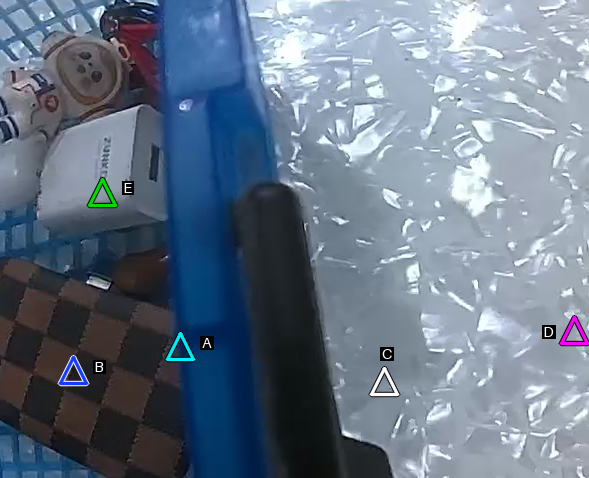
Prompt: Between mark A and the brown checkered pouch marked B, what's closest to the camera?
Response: mark A

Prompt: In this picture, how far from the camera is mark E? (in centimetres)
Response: 17.1

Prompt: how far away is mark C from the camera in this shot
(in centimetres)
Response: 17.4

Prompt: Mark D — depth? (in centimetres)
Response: 16.5

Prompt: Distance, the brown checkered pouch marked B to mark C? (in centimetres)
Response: 10.5

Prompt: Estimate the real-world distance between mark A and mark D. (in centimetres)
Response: 15.4

